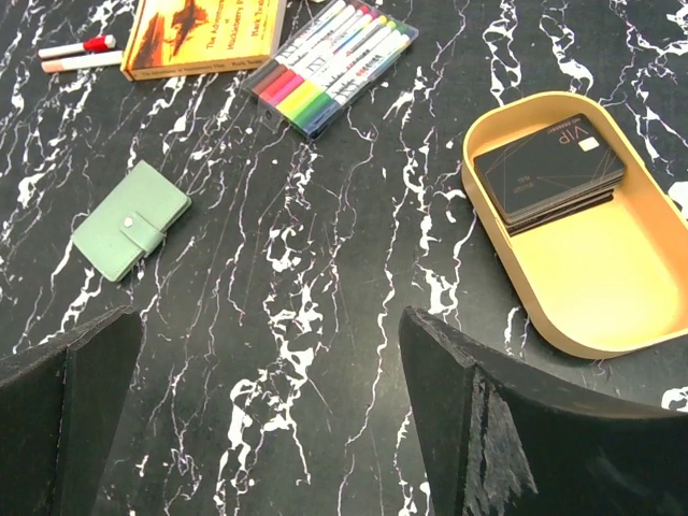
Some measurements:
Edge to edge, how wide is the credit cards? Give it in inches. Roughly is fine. Best guess: 4 in.
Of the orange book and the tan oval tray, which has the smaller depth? the tan oval tray
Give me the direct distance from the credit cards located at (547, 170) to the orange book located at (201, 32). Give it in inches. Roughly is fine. I get 15 in.
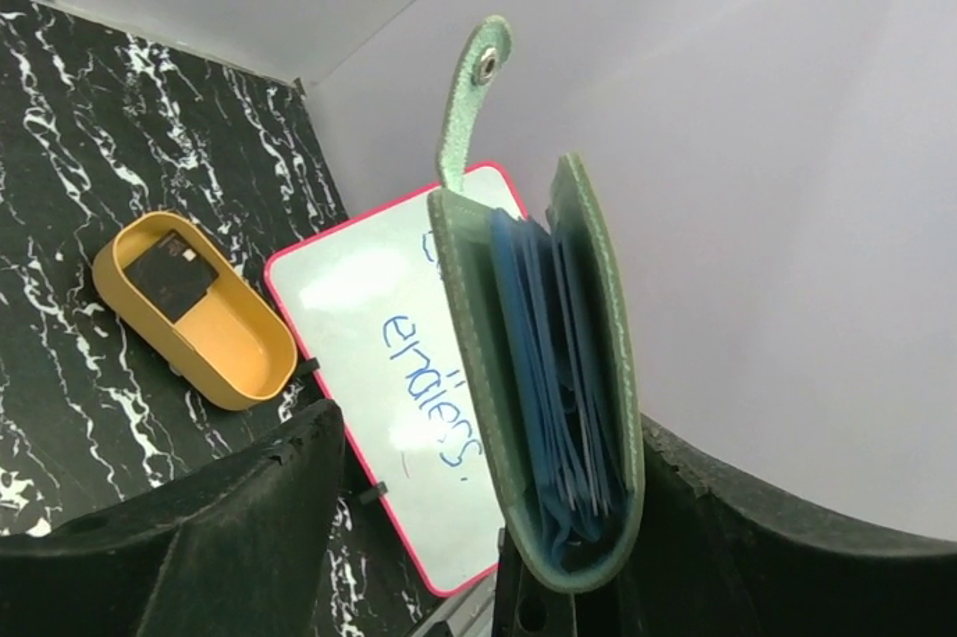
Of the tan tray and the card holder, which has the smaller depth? the card holder
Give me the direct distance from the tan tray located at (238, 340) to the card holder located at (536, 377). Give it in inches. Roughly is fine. I get 22 in.
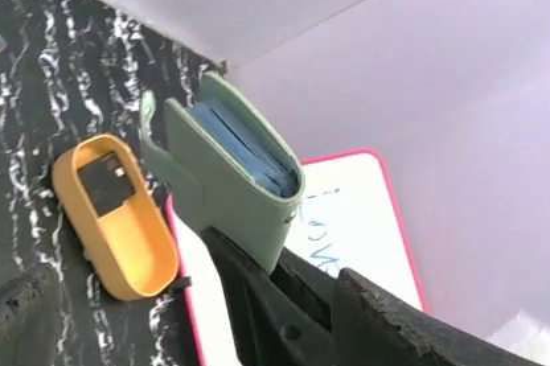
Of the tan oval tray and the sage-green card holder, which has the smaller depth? the sage-green card holder
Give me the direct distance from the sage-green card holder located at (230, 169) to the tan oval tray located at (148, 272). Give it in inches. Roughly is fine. I get 18 in.
